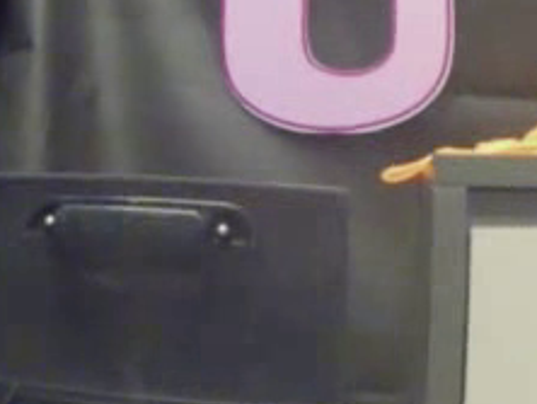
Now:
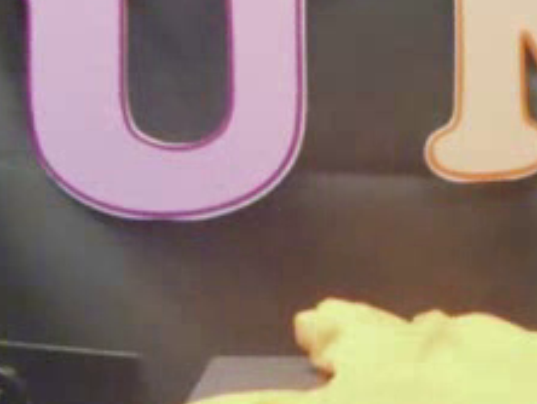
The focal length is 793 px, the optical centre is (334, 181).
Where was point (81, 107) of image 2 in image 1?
[266, 41]
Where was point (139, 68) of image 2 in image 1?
[317, 11]
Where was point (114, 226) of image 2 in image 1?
[289, 138]
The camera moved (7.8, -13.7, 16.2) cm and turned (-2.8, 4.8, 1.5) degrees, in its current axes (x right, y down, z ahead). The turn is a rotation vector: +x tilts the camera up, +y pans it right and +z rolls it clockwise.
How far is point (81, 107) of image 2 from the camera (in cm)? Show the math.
Match in image 1: (266, 41)
Lens distortion: too large to triangulate
Estimated depth ~ 67.8 cm
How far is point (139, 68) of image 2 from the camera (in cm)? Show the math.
Match in image 1: (317, 11)
Lens distortion: too large to triangulate
Estimated depth ~ 68.0 cm
